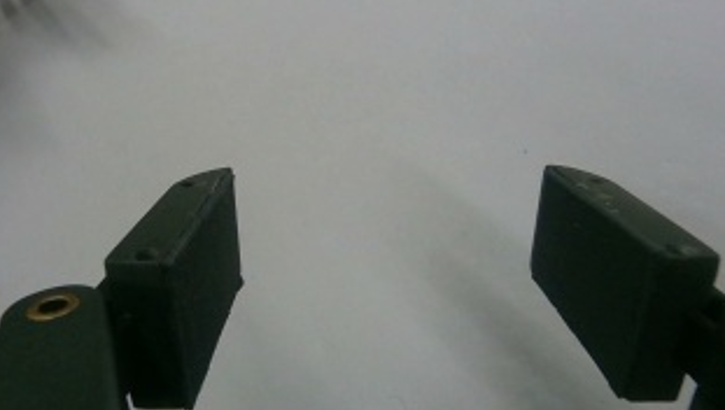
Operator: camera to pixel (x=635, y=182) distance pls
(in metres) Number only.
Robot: 0.146
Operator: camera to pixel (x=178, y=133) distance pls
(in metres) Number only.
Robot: 0.234
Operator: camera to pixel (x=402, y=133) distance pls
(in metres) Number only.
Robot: 0.187
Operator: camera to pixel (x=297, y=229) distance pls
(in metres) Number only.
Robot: 0.181
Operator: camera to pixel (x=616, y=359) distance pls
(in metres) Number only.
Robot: 0.079
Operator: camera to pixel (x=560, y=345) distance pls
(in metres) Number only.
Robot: 0.130
